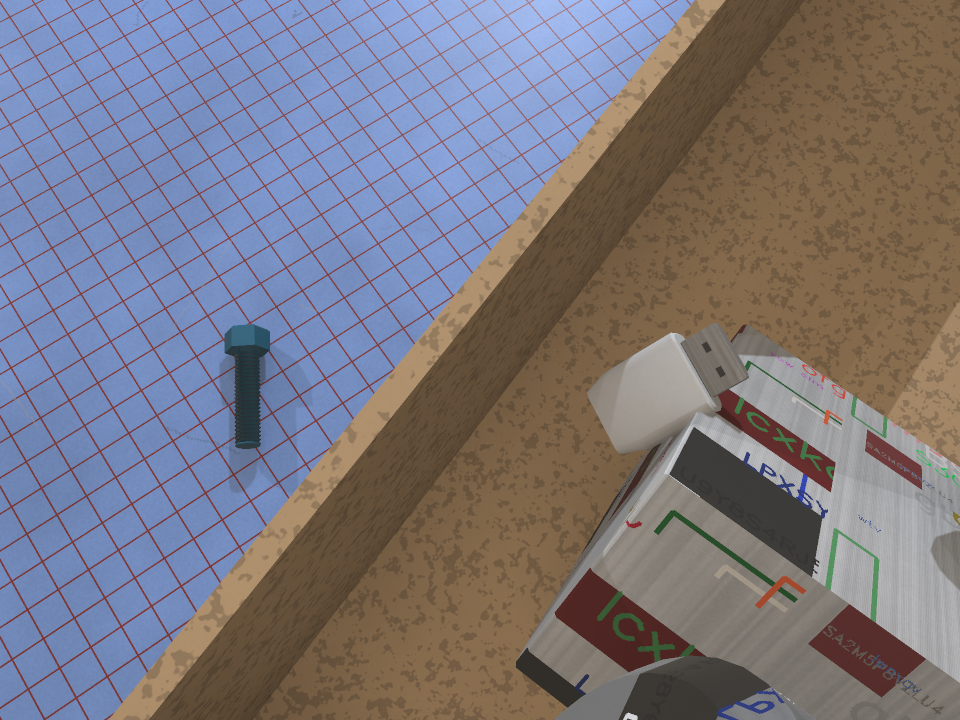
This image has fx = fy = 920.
Between the plug at (665, 387) and the bolt at (247, 379), the distance is 0.140m.
From the viewpoint of this photo, the bolt at (247, 379) is 0.286m away.
The estimated depth of the plug at (665, 387) from the camera is 0.204m.
Along the camera's viewing axis, the spot at (170, 649) is 0.157m out.
The z-distance from the camera to the spot at (374, 625) is 0.272m.
